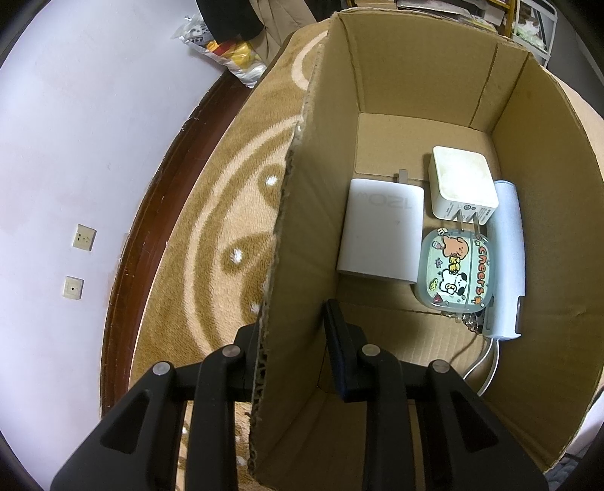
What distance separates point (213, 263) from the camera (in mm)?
210

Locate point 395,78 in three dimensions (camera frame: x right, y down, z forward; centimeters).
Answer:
(7.3, -12.9, 13.6)

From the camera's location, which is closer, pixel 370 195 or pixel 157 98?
pixel 370 195

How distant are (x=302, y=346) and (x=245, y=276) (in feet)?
0.371

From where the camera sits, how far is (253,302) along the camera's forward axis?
0.621ft

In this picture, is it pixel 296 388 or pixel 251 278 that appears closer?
pixel 296 388

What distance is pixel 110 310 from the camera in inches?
29.65

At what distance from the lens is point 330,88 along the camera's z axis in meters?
0.093

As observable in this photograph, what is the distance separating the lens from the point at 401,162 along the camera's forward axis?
167mm

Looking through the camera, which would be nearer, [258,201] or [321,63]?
[321,63]

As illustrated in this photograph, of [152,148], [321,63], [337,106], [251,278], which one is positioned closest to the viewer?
[321,63]

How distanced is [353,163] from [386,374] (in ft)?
0.492

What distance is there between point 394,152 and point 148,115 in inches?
37.56

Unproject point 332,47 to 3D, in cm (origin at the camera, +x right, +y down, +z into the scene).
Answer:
(1.6, -10.5, 9.0)

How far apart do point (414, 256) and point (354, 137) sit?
10.2 centimetres

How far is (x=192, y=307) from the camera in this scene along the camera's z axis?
0.206 m

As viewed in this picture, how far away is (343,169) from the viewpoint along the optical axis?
0.436 feet

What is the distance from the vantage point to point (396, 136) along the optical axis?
173mm

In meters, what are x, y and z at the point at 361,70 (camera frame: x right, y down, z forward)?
(0.045, -0.132, 0.137)

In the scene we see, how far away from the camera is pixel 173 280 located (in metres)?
0.222

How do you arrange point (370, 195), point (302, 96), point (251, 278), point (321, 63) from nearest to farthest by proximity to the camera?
point (321, 63) → point (370, 195) → point (251, 278) → point (302, 96)

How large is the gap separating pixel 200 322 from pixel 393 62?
275 mm
